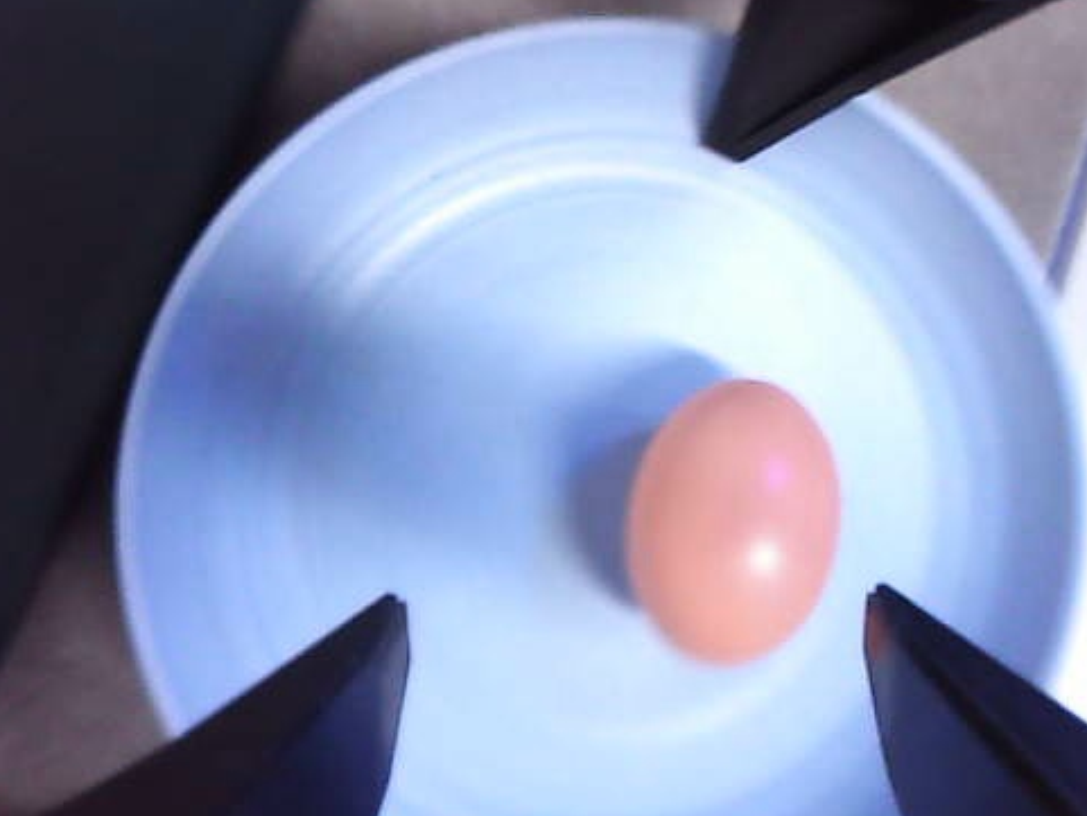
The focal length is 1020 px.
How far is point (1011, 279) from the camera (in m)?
0.256
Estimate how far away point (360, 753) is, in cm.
10.6
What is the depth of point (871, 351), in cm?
27.7
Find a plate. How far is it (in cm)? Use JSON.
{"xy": [430, 335], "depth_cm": 26.2}
